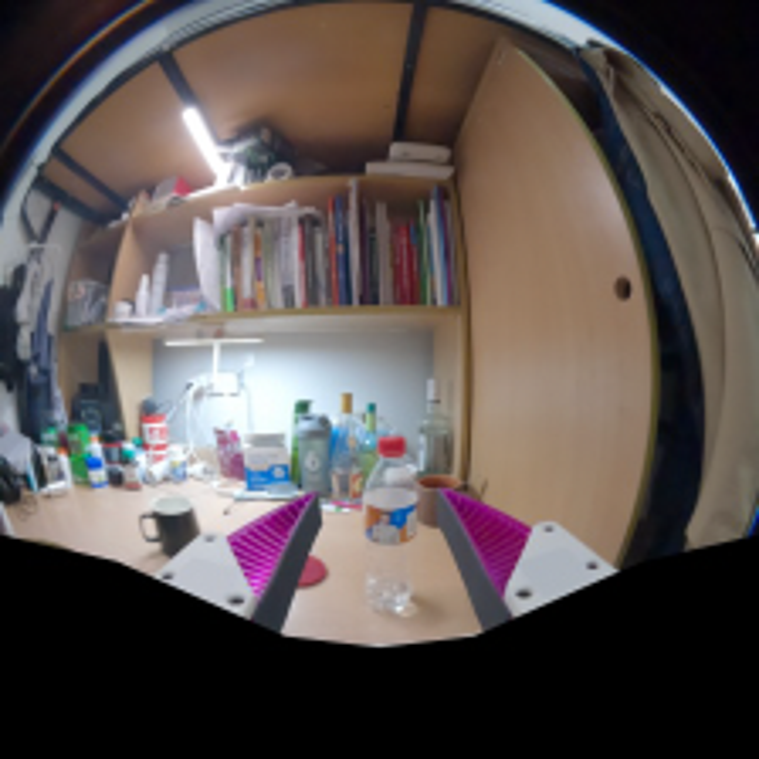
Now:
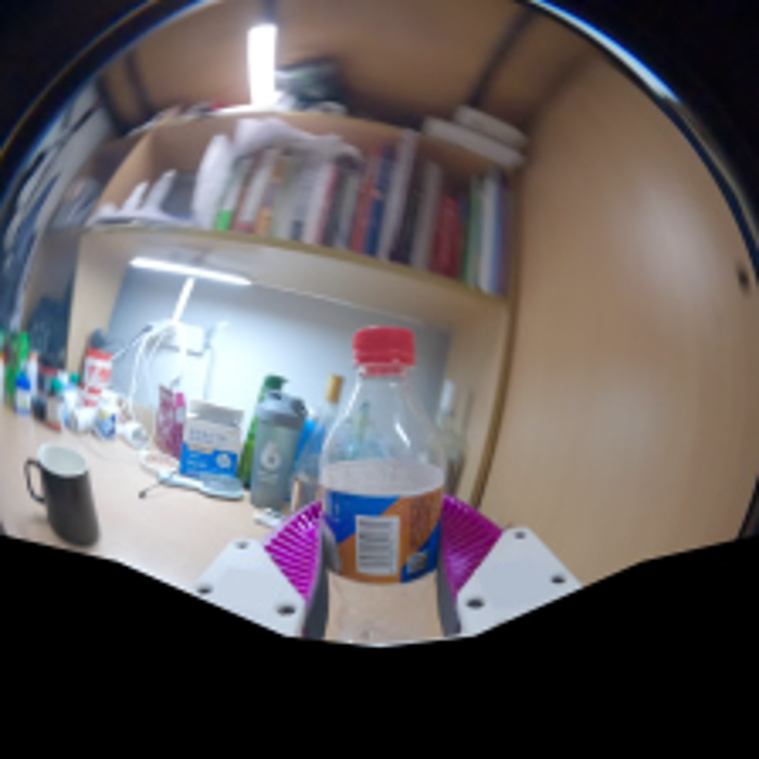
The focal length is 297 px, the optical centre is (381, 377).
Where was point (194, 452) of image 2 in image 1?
[255, 472]
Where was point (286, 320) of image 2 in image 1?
[299, 350]
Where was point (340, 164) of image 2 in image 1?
[305, 224]
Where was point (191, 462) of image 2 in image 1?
[254, 479]
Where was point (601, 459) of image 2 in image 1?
[526, 429]
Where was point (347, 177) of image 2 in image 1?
[314, 235]
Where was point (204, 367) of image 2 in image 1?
[244, 403]
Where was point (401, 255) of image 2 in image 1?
[371, 296]
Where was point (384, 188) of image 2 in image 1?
[344, 240]
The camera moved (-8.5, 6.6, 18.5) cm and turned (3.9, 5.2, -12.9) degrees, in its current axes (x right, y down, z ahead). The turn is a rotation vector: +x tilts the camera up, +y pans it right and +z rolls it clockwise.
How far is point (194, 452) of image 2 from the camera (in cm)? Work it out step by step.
In image 1: (255, 472)
Lens distortion: too large to triangulate
Depth by eye: about 50.7 cm
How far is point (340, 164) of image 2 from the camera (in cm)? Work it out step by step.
In image 1: (305, 224)
Lens distortion: too large to triangulate
Depth by eye: about 51.7 cm
